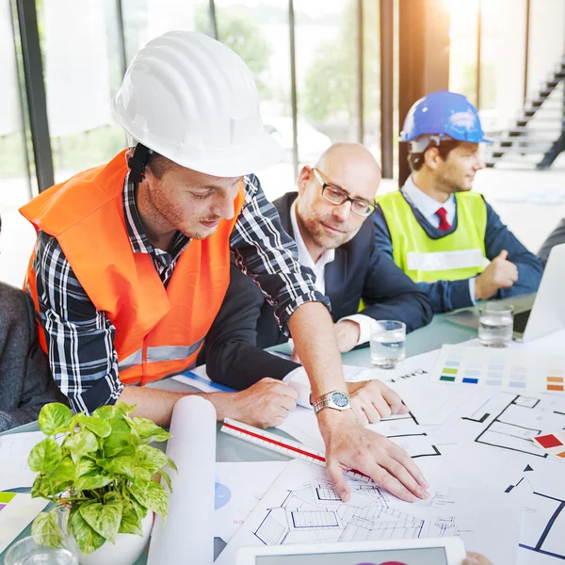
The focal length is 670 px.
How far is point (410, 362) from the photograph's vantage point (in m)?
1.71

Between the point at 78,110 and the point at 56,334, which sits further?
the point at 78,110

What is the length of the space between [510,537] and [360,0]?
1051cm

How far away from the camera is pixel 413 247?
9.28ft

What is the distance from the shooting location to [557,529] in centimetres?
98

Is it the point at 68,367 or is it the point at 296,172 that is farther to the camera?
the point at 296,172

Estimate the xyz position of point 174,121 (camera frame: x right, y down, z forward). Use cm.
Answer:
(-21, -31, 129)

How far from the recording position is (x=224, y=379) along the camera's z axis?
5.28 ft

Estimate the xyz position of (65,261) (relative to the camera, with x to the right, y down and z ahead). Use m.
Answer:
(-0.44, -0.04, 1.34)

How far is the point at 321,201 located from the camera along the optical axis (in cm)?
220

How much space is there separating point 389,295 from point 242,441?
1159mm

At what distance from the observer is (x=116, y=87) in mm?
8703

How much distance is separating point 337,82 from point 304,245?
37.8ft

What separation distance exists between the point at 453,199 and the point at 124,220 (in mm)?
1905

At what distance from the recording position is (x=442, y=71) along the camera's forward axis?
3.88 meters

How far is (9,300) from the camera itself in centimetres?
160

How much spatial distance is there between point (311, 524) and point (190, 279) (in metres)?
0.78

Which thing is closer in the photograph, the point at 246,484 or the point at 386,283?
the point at 246,484

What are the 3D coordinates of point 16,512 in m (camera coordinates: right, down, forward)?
(-0.43, 0.37, 1.07)

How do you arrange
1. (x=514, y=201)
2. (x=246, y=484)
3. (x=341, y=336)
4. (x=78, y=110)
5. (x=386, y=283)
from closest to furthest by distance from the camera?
(x=246, y=484) < (x=341, y=336) < (x=386, y=283) < (x=78, y=110) < (x=514, y=201)

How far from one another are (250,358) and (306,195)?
0.82 metres

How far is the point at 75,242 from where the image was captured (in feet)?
4.47

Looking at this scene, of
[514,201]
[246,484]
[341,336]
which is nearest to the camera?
[246,484]
